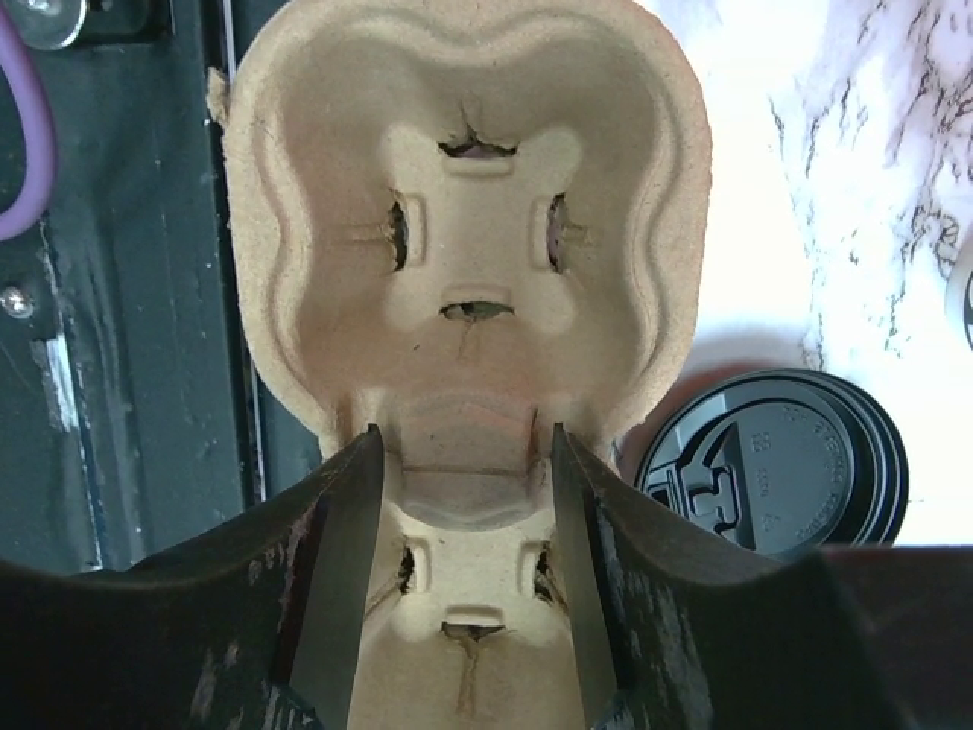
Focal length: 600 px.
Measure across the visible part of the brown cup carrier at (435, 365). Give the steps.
Real size: about 9.8 cm
Edges: (257, 365), (680, 365)
Apparent size = 680 - 257 = 423 px
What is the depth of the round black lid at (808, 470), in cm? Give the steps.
Real size: about 8.2 cm
Edges: (683, 408), (902, 518)
Apparent size = sqrt((902 - 683)^2 + (518 - 408)^2) = 245 px
Depth = focal length * real size / apparent size = 600 * 8.2 / 245 = 20.1 cm
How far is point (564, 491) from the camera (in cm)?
12.5
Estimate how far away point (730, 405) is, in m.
0.20
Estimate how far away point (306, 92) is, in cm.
13.3
